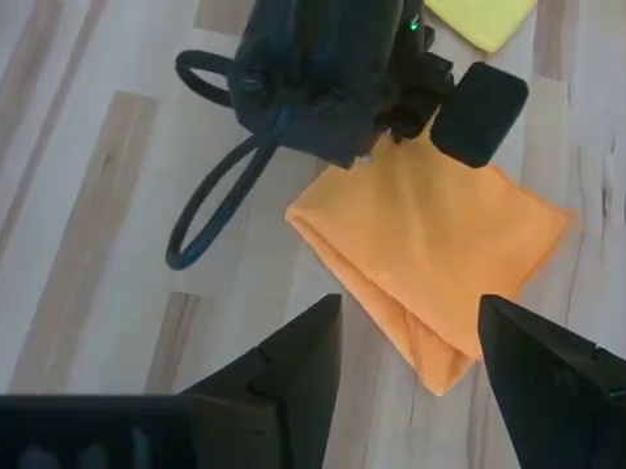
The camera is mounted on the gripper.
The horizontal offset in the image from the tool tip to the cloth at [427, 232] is 3.4 centimeters to the right.
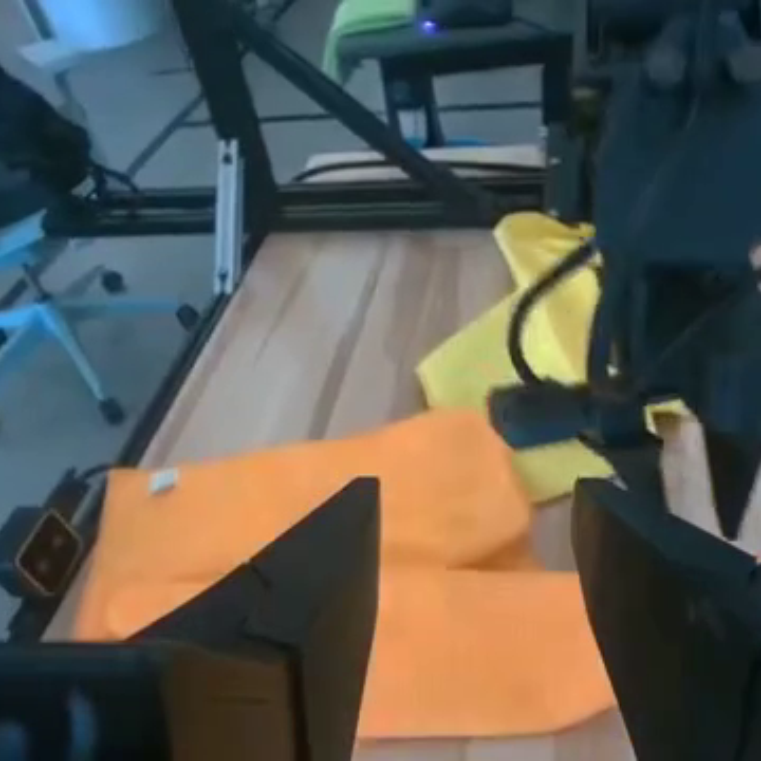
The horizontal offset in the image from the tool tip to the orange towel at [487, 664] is 2.9 centimeters to the right.
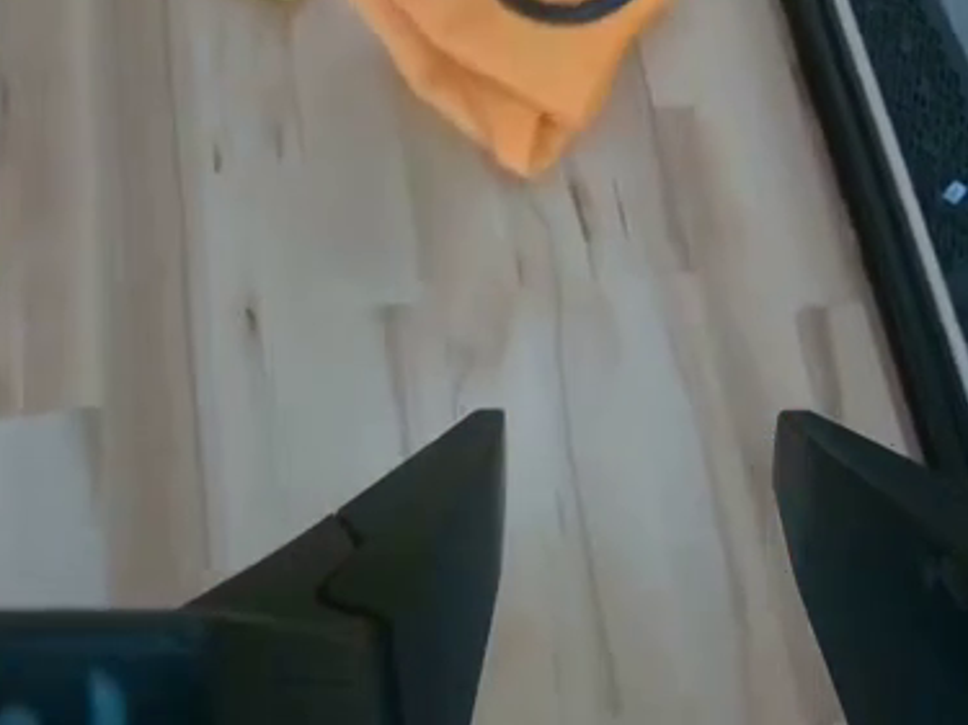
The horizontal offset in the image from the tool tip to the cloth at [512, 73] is 3.5 centimeters to the left.
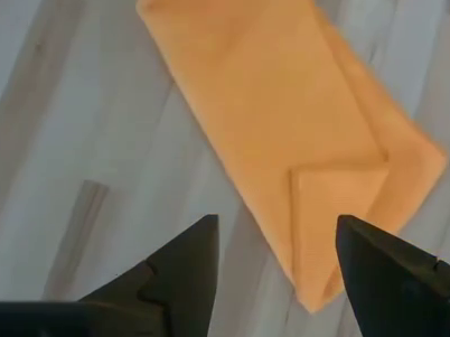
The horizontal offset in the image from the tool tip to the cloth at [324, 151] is 5.9 centimeters to the right.
